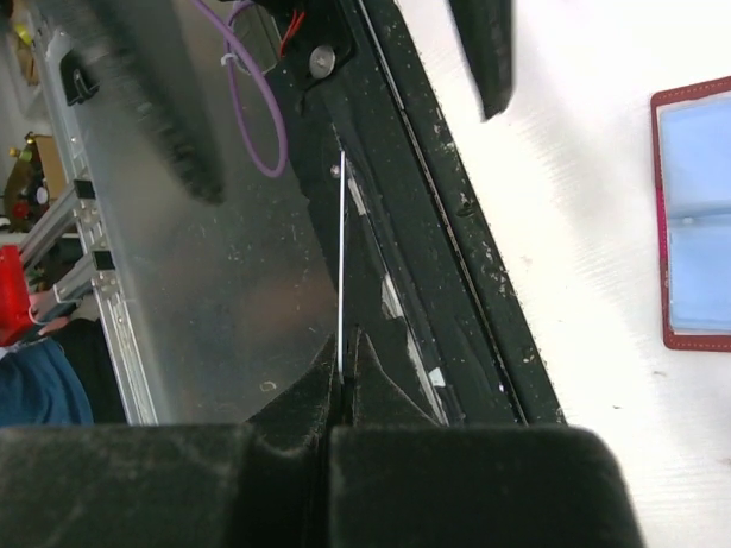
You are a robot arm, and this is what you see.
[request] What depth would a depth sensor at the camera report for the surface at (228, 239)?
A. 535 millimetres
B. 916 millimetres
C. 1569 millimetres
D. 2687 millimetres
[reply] A
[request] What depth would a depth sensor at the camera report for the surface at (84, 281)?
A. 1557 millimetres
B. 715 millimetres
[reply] B
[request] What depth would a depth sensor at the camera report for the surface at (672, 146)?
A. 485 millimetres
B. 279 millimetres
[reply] B
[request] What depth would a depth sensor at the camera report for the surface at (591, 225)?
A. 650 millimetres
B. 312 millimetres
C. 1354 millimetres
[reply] B
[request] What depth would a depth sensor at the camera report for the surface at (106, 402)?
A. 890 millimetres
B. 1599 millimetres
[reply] A
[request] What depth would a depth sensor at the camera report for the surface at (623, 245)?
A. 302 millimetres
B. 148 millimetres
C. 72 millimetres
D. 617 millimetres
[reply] A
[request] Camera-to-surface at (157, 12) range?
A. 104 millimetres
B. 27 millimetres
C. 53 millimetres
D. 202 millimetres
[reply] A
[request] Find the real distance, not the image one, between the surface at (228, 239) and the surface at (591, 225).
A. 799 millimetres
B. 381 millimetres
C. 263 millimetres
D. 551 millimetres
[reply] B
